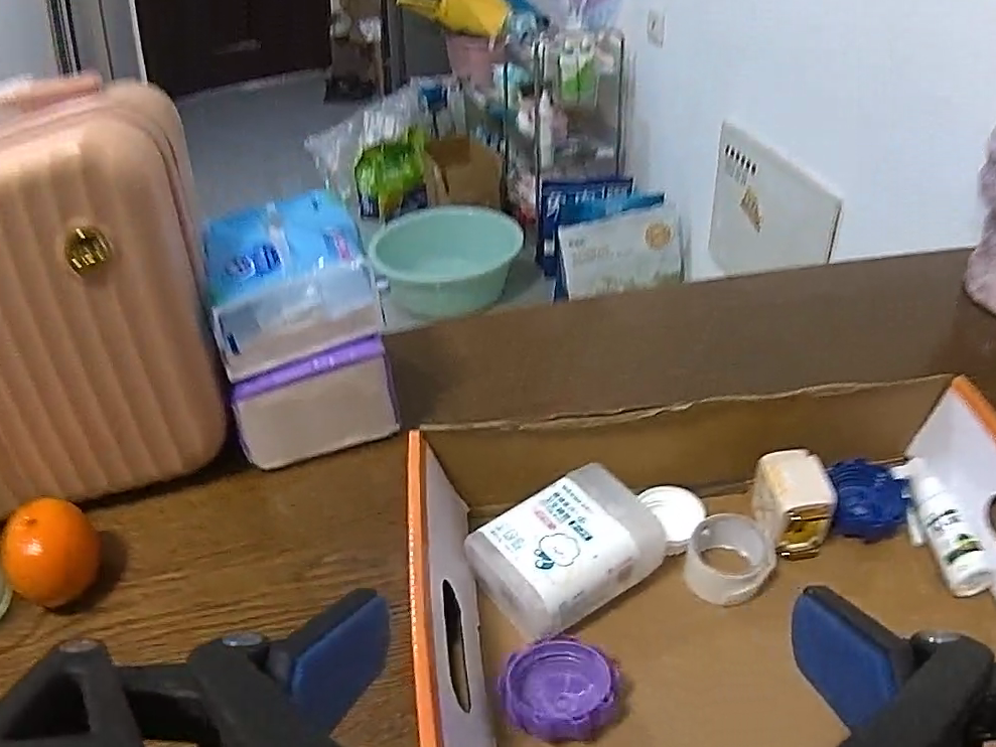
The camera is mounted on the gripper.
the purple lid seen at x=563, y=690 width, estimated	2.2 in
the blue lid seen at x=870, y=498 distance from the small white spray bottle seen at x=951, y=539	2.1 in
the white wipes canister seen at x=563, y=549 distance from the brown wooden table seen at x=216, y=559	8.2 in
